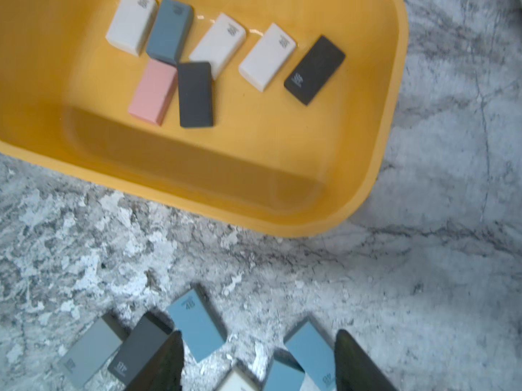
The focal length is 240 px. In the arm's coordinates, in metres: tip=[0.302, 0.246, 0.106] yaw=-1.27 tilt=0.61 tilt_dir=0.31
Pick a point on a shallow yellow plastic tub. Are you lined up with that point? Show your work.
Shallow yellow plastic tub: pixel (276, 173)
Where the gripper would land if lowered vertically: (261, 298)
Offset right in the picture ≈ 0.011 m
Offset up in the picture ≈ 0.093 m
Picture right, in the arm's axes = (cos(yaw), sin(yaw)) = (cos(-1.27), sin(-1.27)) = (0.296, -0.955)
Picture up, in the arm's axes = (-sin(yaw), cos(yaw)) = (0.955, 0.296)
Move = offset right × picture right + offset up × picture up = 0.011 × (0.296, -0.955) + 0.093 × (0.955, 0.296) = (0.092, 0.017) m
Target = tip + move = (0.302, 0.246) + (0.092, 0.017) = (0.394, 0.263) m
Length of the move = √(0.092² + 0.017²) = 0.094 m
Lined up (within 0.02 m)? 0.094 ≥ 0.02, so no
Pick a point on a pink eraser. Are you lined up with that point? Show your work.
Pink eraser: pixel (154, 92)
Where the gripper would land if lowered vertically: (261, 298)
Offset right in the picture ≈ -0.088 m
Offset up in the picture ≈ 0.150 m
Picture right, in the arm's axes = (cos(yaw), sin(yaw)) = (cos(-1.27), sin(-1.27)) = (0.296, -0.955)
Picture up, in the arm's axes = (-sin(yaw), cos(yaw)) = (0.955, 0.296)
Move = offset right × picture right + offset up × picture up = -0.088 × (0.296, -0.955) + 0.150 × (0.955, 0.296) = (0.117, 0.128) m
Target = tip + move = (0.302, 0.246) + (0.117, 0.128) = (0.419, 0.374) m
Length of the move = √(0.117² + 0.128²) = 0.173 m
Lined up (within 0.02 m)? 0.173 ≥ 0.02, so no
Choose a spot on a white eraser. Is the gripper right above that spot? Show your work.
White eraser: pixel (259, 66)
Where the gripper would land if lowered vertically: (261, 298)
Offset right in the picture ≈ -0.004 m
Offset up in the picture ≈ 0.170 m
Picture right, in the arm's axes = (cos(yaw), sin(yaw)) = (cos(-1.27), sin(-1.27)) = (0.296, -0.955)
Picture up, in the arm's axes = (-sin(yaw), cos(yaw)) = (0.955, 0.296)
Move = offset right × picture right + offset up × picture up = -0.004 × (0.296, -0.955) + 0.170 × (0.955, 0.296) = (0.161, 0.054) m
Target = tip + move = (0.302, 0.246) + (0.161, 0.054) = (0.463, 0.300) m
Length of the move = √(0.161² + 0.054²) = 0.170 m
Lined up (within 0.02 m)? 0.170 ≥ 0.02, so no
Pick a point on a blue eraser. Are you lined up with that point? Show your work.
Blue eraser: pixel (166, 39)
Where the gripper would land if lowered vertically: (261, 298)
Offset right in the picture ≈ -0.079 m
Offset up in the picture ≈ 0.190 m
Picture right, in the arm's axes = (cos(yaw), sin(yaw)) = (cos(-1.27), sin(-1.27)) = (0.296, -0.955)
Picture up, in the arm's axes = (-sin(yaw), cos(yaw)) = (0.955, 0.296)
Move = offset right × picture right + offset up × picture up = -0.079 × (0.296, -0.955) + 0.190 × (0.955, 0.296) = (0.158, 0.132) m
Target = tip + move = (0.302, 0.246) + (0.158, 0.132) = (0.460, 0.378) m
Length of the move = √(0.158² + 0.132²) = 0.206 m
Lined up (within 0.02 m)? 0.206 ≥ 0.02, so no
